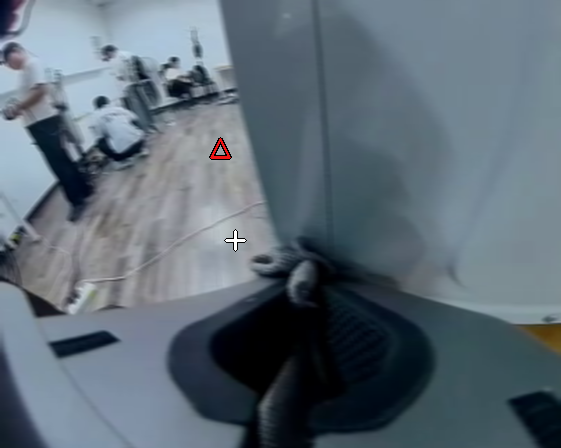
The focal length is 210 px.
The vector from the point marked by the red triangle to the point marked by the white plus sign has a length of 1.39 m.
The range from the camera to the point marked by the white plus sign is 1.28 m.
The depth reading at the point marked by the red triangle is 2.23 m.
